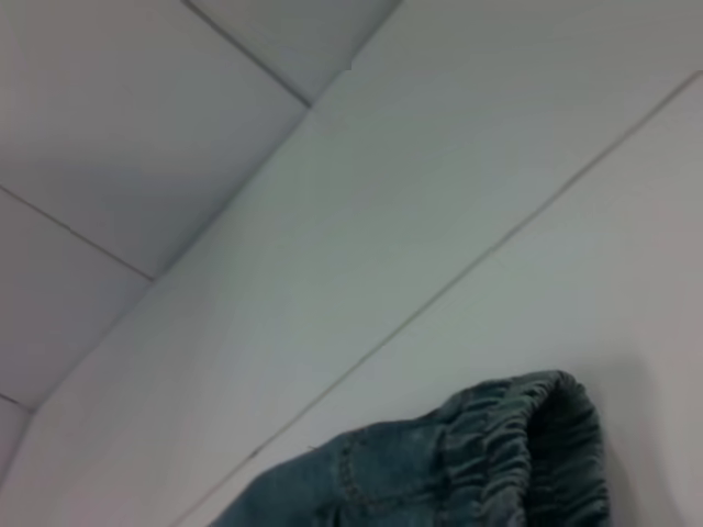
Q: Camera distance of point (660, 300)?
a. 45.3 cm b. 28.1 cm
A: b
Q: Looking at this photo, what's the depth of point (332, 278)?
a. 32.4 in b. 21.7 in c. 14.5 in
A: b
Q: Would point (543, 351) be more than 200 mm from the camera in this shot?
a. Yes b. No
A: a
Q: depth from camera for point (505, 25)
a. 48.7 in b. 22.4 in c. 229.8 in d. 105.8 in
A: b
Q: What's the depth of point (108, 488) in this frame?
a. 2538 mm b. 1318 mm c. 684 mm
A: c
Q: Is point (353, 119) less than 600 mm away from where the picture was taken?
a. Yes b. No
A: b
